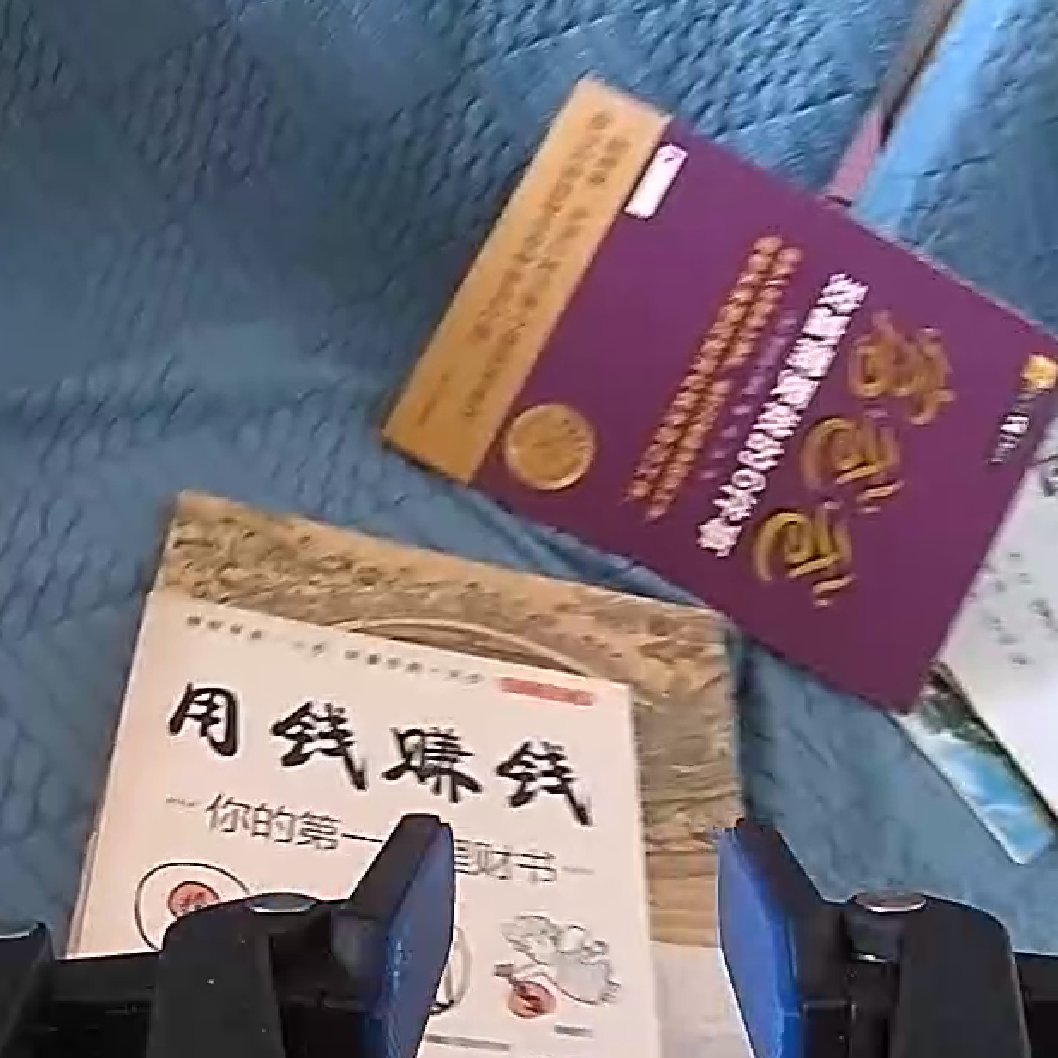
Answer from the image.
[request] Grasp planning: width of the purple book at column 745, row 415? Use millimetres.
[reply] approx. 150 millimeters
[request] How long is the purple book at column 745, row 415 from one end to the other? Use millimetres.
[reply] approx. 214 millimeters
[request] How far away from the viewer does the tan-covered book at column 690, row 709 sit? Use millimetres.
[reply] approx. 414 millimeters
